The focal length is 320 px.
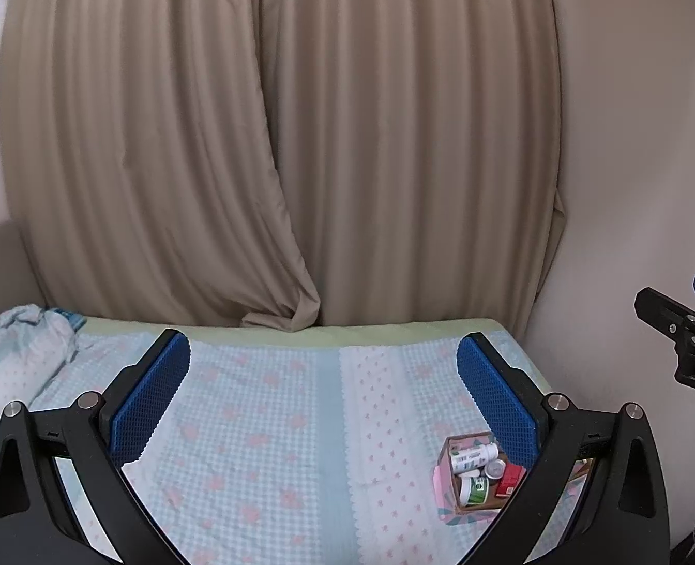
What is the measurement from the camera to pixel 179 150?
0.757 meters

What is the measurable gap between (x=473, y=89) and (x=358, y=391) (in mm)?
925

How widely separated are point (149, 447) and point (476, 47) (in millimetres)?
1404

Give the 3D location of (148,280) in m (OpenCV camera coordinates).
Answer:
(-0.685, 0.011, 0.945)

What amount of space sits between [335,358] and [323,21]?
3.218 ft

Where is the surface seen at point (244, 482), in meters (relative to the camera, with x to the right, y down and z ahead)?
(-0.202, 0.426, 0.544)

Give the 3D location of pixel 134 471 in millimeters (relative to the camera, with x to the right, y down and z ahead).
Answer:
(-451, 440, 493)

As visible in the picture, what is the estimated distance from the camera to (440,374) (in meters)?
0.850

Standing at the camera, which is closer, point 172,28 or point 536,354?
point 172,28

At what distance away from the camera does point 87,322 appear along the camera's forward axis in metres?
0.914

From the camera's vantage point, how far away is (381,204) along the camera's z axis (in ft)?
3.070

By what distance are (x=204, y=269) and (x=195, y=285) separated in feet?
0.338

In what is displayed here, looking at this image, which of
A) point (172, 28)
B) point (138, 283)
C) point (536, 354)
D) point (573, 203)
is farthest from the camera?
point (536, 354)

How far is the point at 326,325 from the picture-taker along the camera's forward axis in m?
1.104

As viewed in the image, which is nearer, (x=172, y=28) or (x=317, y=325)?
(x=172, y=28)

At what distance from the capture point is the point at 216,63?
66.3 centimetres

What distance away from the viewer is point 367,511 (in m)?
0.507

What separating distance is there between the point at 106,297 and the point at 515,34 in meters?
1.730

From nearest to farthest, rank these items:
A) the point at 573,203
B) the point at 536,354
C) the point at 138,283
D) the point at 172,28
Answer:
the point at 172,28 < the point at 573,203 < the point at 138,283 < the point at 536,354

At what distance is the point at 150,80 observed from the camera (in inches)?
26.03

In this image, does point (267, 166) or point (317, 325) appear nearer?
point (267, 166)

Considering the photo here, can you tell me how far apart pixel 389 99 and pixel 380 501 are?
38.96 inches

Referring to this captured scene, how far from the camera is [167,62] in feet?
2.072
